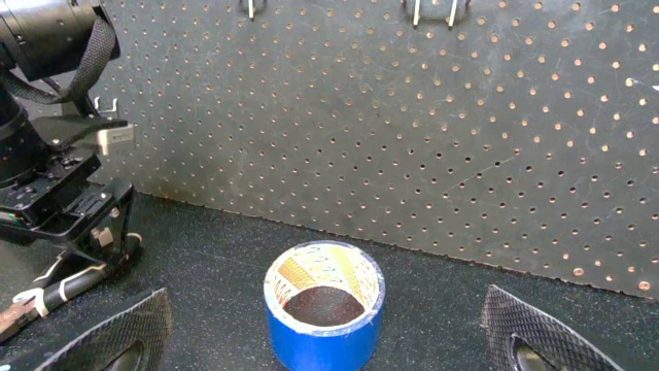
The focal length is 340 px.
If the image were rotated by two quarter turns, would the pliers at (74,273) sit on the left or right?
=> right
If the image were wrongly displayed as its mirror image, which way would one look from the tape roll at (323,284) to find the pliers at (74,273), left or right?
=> right
